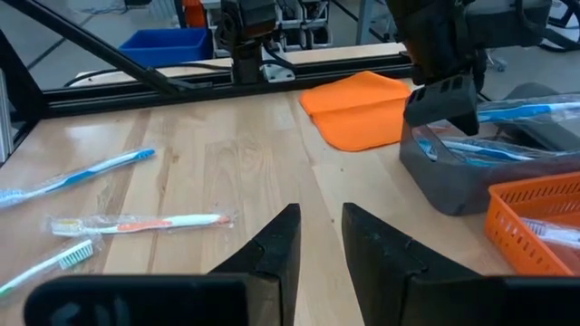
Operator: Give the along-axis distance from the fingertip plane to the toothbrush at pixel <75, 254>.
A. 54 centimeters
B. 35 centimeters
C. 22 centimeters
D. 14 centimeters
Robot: D. 14 centimeters
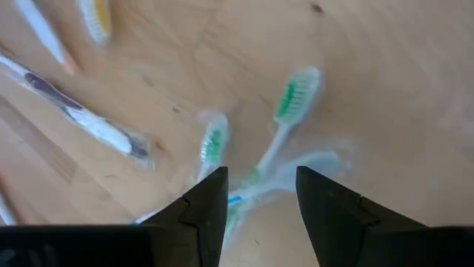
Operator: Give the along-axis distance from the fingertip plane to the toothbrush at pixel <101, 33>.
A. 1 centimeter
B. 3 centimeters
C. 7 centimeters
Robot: C. 7 centimeters
